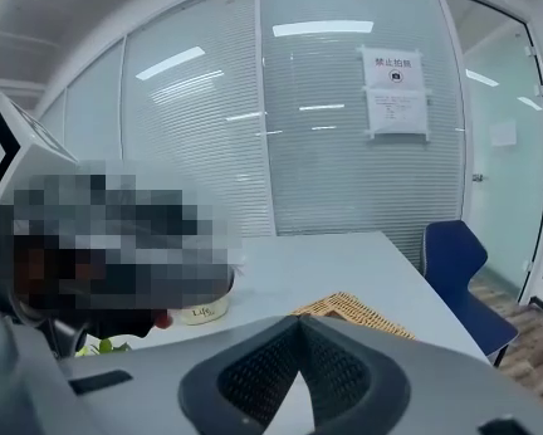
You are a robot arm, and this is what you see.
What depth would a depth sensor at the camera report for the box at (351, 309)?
It's about 28.3 centimeters away.
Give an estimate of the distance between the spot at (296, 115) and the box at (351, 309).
That's roughly 91.7 centimeters.
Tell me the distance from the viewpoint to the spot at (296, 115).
It's 89.8 centimeters away.
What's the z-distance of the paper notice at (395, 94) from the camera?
That's 72.4 centimeters.
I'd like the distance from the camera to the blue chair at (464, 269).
It's about 62.7 centimeters away.
